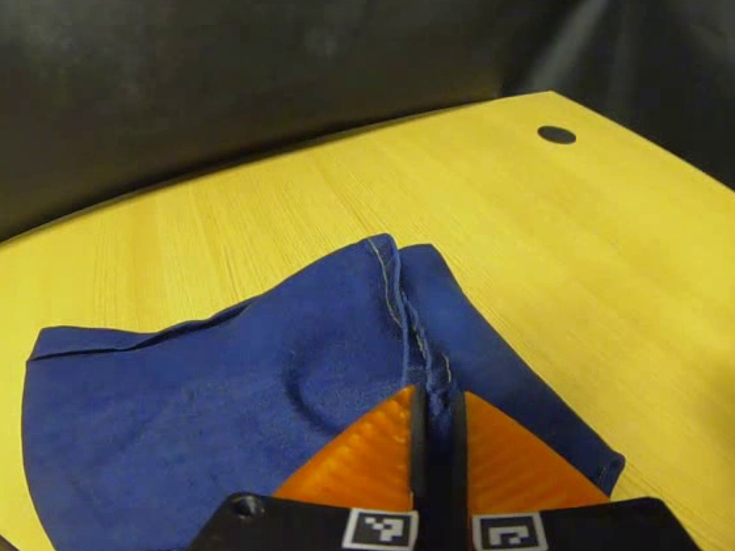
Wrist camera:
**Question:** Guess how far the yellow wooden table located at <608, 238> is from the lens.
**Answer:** 13.5 inches

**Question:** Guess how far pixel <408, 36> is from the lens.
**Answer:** 16.4 inches

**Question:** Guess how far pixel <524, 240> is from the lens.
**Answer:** 13.6 inches

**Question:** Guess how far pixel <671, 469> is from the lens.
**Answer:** 7.4 inches

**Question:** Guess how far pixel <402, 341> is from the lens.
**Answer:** 7.5 inches

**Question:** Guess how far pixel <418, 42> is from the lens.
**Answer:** 16.9 inches

